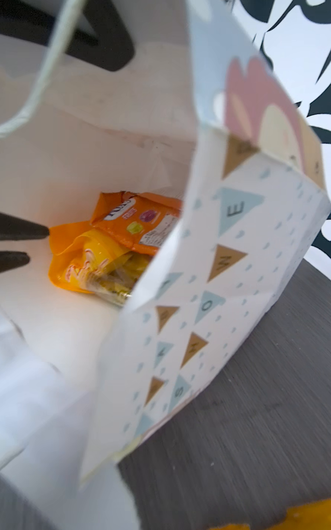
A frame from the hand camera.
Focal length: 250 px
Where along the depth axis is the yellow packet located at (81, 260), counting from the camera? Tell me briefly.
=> About 22.0cm from the camera.
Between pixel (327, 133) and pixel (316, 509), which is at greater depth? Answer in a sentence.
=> Pixel (327, 133) is farther.
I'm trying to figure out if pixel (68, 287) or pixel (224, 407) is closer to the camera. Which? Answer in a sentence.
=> I'd say pixel (224, 407).
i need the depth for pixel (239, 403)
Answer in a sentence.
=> The depth is 19.8cm.
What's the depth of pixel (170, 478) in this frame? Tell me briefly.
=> Around 15.6cm.
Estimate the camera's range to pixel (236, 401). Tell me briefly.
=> Estimated at 19.9cm.
